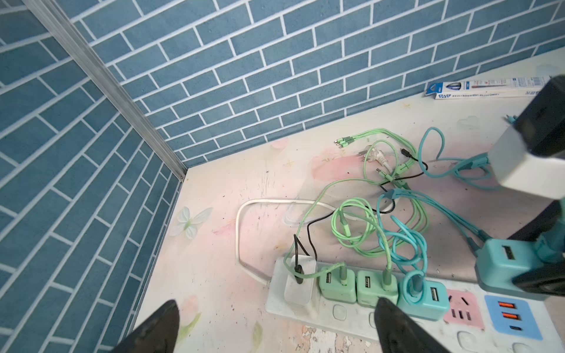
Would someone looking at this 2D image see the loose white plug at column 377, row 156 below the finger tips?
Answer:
No
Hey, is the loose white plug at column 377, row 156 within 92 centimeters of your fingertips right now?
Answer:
Yes
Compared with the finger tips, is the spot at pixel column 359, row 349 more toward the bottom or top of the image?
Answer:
Bottom
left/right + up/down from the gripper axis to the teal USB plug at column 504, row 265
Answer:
18.1 centimeters right; 2.9 centimeters down
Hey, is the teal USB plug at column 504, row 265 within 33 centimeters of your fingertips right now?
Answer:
Yes
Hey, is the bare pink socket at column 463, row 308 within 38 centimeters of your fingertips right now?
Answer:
Yes
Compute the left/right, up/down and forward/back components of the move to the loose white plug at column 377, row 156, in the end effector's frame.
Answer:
22.0 centimeters right; 3.4 centimeters down; 33.7 centimeters forward
